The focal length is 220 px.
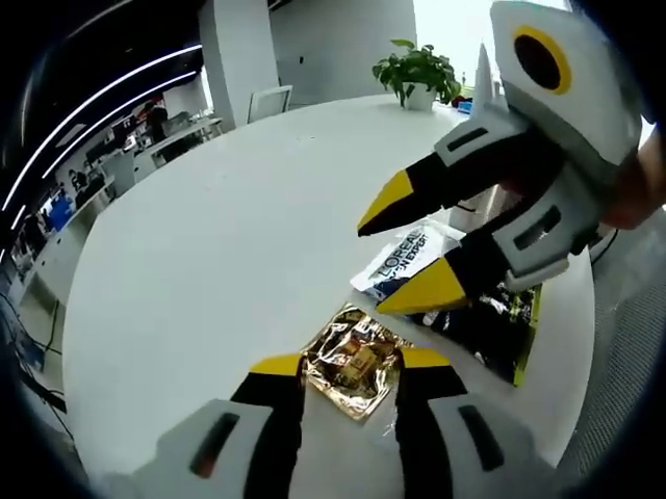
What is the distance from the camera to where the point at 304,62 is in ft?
7.519

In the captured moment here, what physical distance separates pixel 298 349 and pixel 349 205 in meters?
0.172

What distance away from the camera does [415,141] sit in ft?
1.365

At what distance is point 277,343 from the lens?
0.468 feet

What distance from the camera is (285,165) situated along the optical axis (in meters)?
0.366

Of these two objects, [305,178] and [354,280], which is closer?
[354,280]

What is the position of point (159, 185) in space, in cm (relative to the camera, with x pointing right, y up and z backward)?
(-51.2, 18.4, -46.0)

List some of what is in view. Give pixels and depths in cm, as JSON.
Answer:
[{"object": "dark packet", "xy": [497, 327], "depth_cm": 12.5}, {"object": "white sachet", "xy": [404, 252], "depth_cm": 18.8}, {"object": "crinkled gold sachet", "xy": [352, 359], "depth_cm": 13.1}, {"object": "white table", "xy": [208, 250], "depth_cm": 22.4}]

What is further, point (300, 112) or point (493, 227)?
point (300, 112)

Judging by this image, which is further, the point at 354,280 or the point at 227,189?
the point at 227,189

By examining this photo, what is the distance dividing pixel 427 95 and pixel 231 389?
103.0cm

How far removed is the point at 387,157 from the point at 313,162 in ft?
0.425

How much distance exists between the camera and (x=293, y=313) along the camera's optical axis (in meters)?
0.160

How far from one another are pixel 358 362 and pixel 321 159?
0.339 meters

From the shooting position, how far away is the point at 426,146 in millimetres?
396

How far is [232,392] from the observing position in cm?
11.5

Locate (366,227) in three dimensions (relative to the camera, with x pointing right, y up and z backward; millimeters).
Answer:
(17, 13, -125)

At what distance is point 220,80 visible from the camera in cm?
172.7
